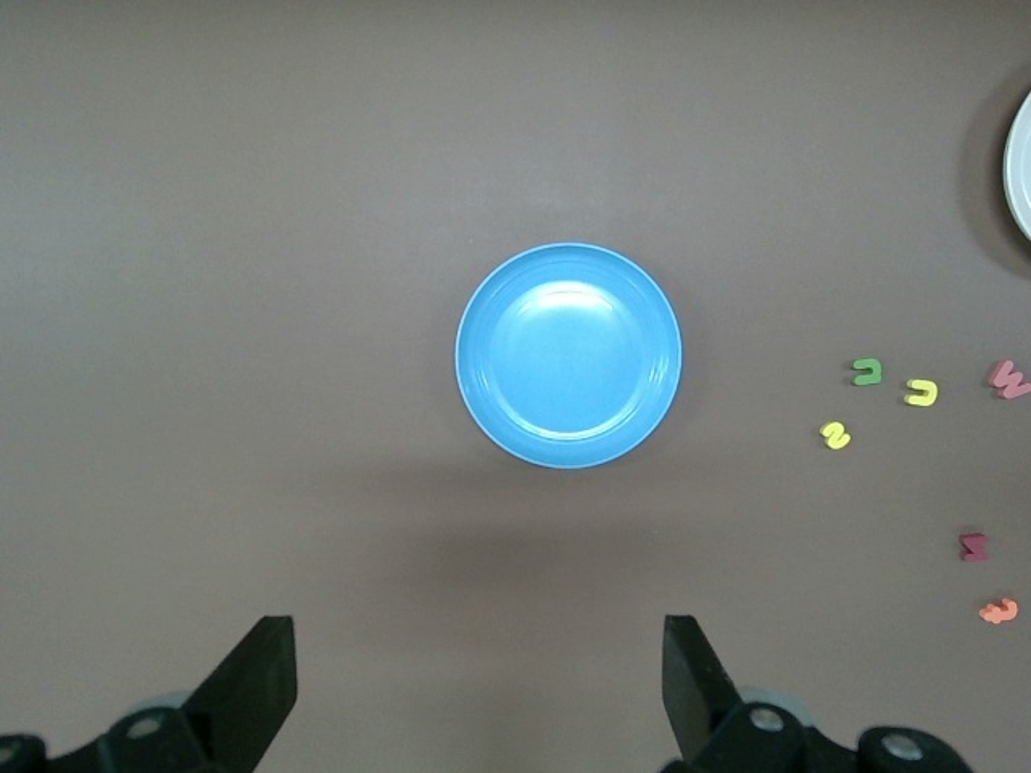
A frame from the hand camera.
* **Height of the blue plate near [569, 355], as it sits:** 0.019 metres
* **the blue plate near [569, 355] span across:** 0.196 metres
